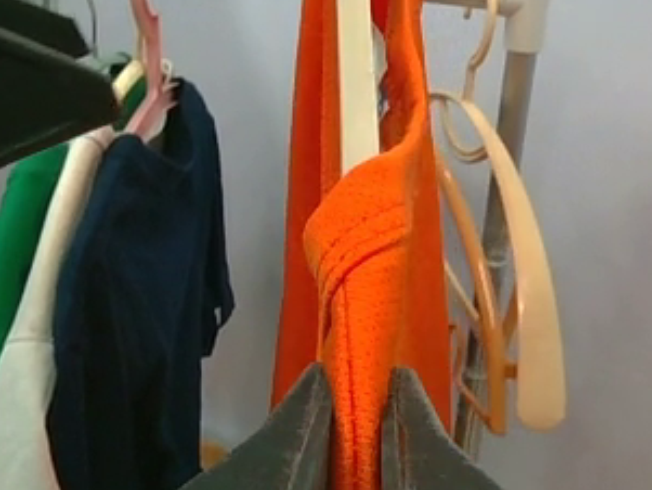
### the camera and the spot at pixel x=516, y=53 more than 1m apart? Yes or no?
no

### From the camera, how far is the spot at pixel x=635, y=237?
Looks like 0.691m.

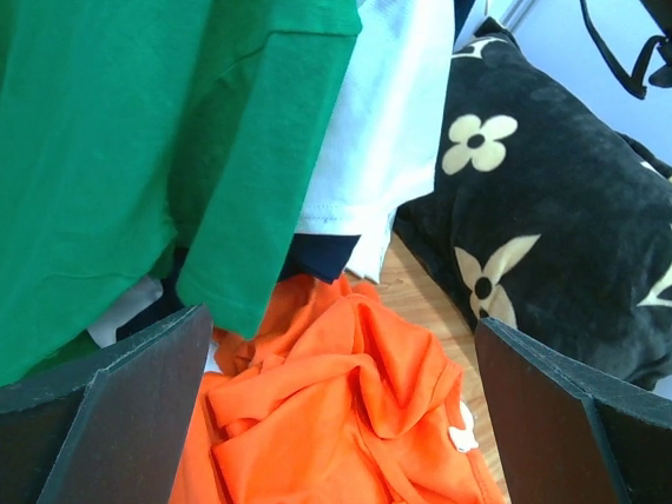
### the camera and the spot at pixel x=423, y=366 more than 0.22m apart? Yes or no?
yes

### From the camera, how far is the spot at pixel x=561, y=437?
Looks like 0.088m.

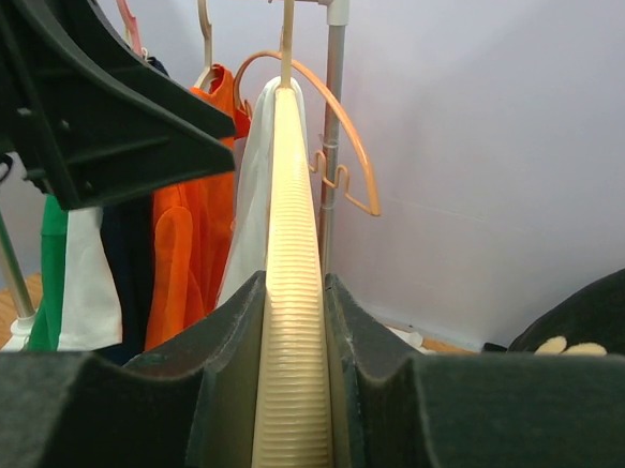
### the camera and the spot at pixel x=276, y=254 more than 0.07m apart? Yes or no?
yes

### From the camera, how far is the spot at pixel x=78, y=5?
Looks like 0.231m.

